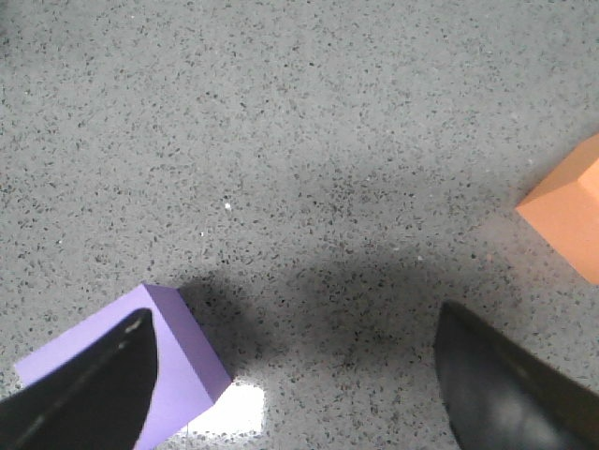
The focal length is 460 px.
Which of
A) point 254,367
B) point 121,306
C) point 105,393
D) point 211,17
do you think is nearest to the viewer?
point 105,393

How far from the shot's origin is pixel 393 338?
25.3 centimetres

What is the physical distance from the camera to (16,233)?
25.9 cm

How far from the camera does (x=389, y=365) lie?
0.820 feet

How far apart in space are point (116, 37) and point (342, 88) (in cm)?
14.2

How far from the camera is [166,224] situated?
0.861ft

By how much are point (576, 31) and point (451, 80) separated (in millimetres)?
89

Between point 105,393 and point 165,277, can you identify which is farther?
point 165,277

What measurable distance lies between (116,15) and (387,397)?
0.276 metres

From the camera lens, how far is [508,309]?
0.845 ft

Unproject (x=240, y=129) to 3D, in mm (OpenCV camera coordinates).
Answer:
(-34, -50, 275)

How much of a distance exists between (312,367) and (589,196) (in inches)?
6.22

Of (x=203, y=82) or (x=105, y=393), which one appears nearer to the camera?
(x=105, y=393)

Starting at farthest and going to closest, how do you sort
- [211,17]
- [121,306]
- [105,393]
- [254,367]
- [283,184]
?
[211,17]
[283,184]
[254,367]
[121,306]
[105,393]

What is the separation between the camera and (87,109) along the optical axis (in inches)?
10.85

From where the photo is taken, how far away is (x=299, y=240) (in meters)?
0.262

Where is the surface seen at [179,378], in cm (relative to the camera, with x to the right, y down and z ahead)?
(-4.8, 6.7, 18.9)

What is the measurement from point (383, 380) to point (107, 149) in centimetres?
20.3

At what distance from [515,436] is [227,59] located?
25.6 cm

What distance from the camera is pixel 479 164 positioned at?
0.900 ft

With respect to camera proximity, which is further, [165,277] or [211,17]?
[211,17]

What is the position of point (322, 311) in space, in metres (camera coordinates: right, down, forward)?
(0.014, 0.054, 0.255)

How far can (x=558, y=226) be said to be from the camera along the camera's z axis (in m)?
0.247
